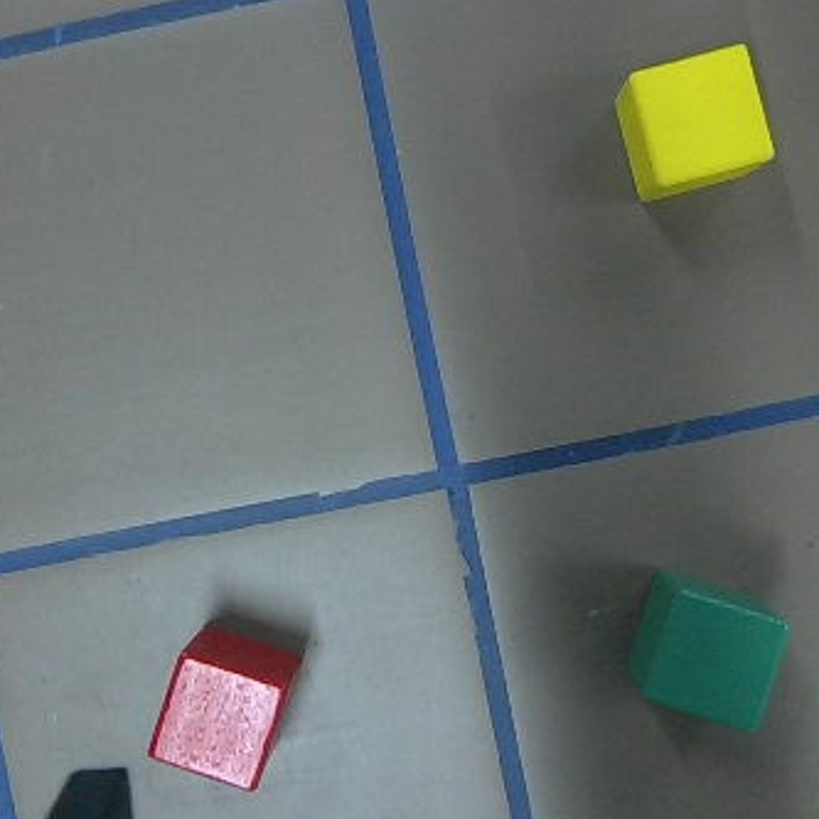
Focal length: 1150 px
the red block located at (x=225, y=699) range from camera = 0.490 meters
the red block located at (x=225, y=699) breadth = 0.050 meters
